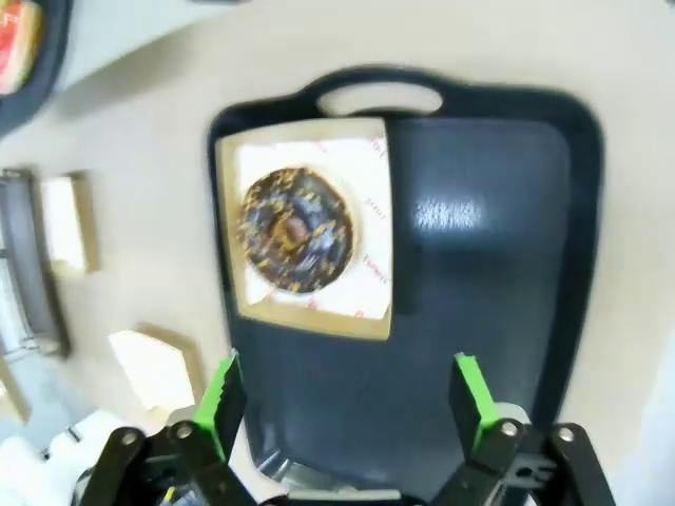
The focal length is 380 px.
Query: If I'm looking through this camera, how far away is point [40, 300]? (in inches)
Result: 24.2 in
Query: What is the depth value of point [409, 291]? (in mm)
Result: 276 mm
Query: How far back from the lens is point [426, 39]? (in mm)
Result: 224 mm
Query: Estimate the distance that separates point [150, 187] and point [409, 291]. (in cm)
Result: 28.8 cm
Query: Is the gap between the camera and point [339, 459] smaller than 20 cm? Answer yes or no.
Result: No
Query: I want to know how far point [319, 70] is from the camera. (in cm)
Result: 26.1 cm
